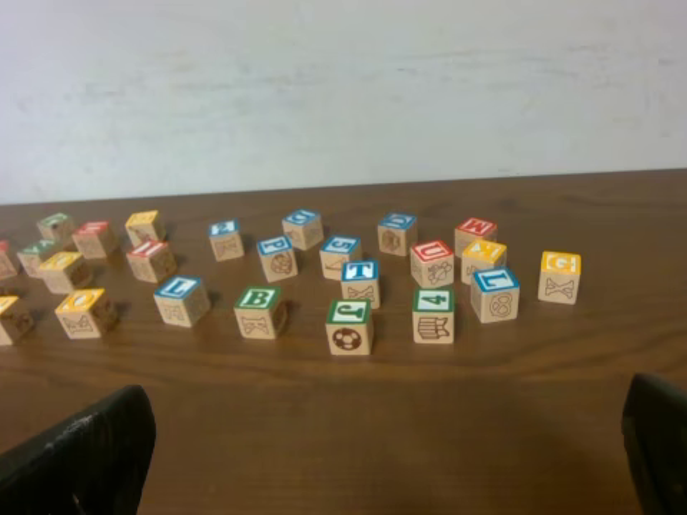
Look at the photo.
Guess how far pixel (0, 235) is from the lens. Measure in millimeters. Its depth is about 625 mm.
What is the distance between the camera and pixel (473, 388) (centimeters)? 30.6 cm, roughly.
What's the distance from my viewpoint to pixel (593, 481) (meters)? Depth: 0.240 m.
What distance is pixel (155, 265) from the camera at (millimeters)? 463 mm from the camera.
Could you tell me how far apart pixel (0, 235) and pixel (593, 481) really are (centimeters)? Best guess: 70.6 cm.
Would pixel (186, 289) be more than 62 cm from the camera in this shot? No
